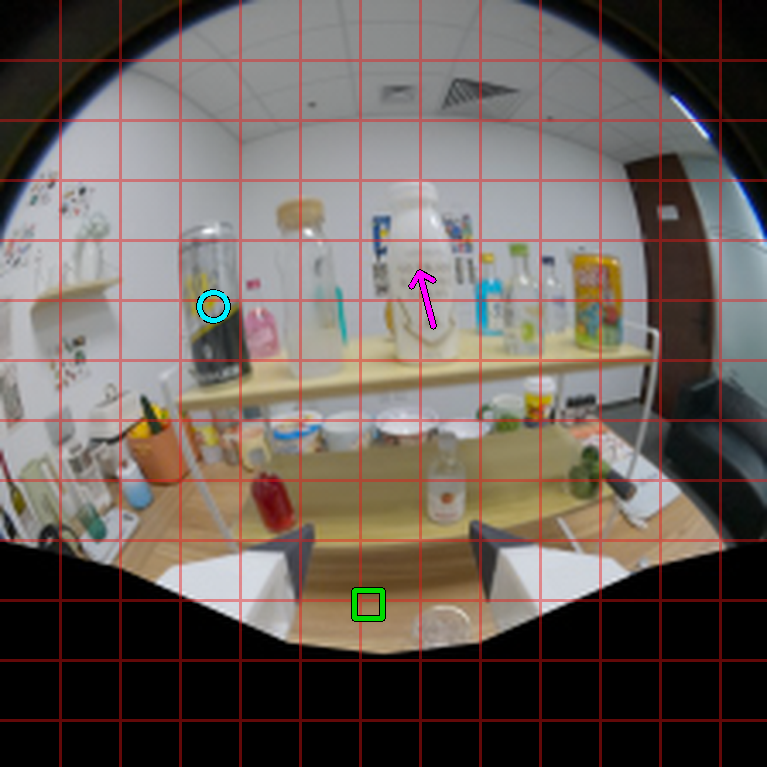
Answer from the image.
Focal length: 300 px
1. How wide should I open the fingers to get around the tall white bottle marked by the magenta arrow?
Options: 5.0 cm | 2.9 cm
5.0 cm
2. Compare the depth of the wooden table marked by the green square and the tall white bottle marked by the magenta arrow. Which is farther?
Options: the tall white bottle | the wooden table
the wooden table
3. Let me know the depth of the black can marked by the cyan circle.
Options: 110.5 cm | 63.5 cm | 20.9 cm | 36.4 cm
20.9 cm
